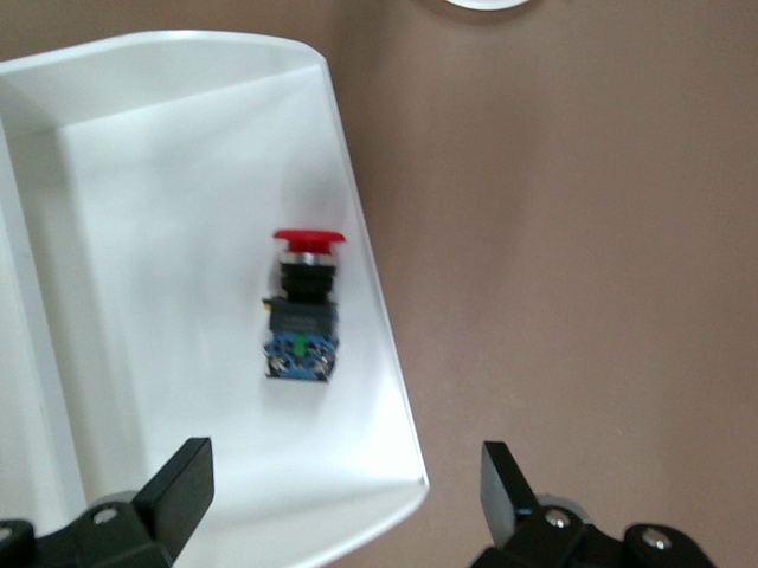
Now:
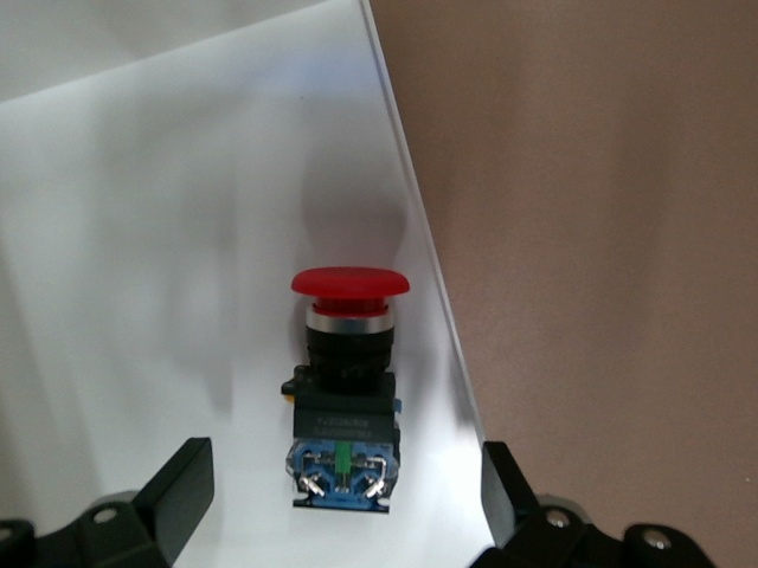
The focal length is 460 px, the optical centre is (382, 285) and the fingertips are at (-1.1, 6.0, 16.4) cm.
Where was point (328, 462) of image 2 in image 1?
[290, 347]
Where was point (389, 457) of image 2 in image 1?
[328, 345]
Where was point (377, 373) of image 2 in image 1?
[323, 291]
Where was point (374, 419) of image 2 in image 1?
[320, 319]
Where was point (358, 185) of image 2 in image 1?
[317, 182]
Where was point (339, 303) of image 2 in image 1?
[301, 245]
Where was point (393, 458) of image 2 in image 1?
[332, 346]
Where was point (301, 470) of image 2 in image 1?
[272, 353]
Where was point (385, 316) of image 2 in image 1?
[330, 257]
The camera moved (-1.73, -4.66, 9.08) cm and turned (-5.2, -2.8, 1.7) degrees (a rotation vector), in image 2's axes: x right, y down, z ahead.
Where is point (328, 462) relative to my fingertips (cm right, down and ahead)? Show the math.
Same point in image 1: (290, 347)
Lens distortion: small
Corrected for the turn = (290, 347) rotated by (5.2, 2.8, -1.7) degrees = (315, 307)
Disparity in y = 307 - 462 = -155 px
Pixels from centre = 307 - 285 = 22 px
Depth = (focal length * move down - pixels from centre * move ahead) / disparity = (460 * (-4.66) - 22 * 9.08) / (-155) = (-2143.6 - 199.76) / (-155) = -2343.36 / (-155) = 15.1 cm
Right of the camera = (x - centre x) * depth / focal length = (328 - 382) * 15.1 / 460 = -1.8 cm
Down from the camera = (y - centre y) * depth / focal length = (462 - 285) * 15.1 / 460 = 5.8 cm
Offset = (right, down, depth) - fingertips = (-1.8, 5.8, 15.1) - (-1.1, 6.0, 16.4) = (-0.7, -0.2, -1.3) cm
Between the fingers? yes
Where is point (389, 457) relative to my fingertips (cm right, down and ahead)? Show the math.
Same point in image 1: (328, 345)
Lens distortion: small
Corrected for the turn = (328, 345) rotated by (5.2, 2.8, -1.7) degrees = (352, 304)
Disparity in y = 304 - 457 = -153 px
Pixels from centre = 304 - 285 = 19 px
Depth = (focal length * move down - pixels from centre * move ahead) / disparity = (460 * (-4.66) - 19 * 9.08) / (-153) = (-2143.6 - 172.52) / (-153) = -2316.12 / (-153) = 15.1 cm
Right of the camera = (x - centre x) * depth / focal length = (389 - 382) * 15.1 / 460 = 0.2 cm
Down from the camera = (y - centre y) * depth / focal length = (457 - 285) * 15.1 / 460 = 5.6 cm
Offset = (right, down, depth) - fingertips = (0.2, 5.6, 15.1) - (-1.1, 6.0, 16.4) = (1.3, -0.4, -1.3) cm
Between the fingers? yes
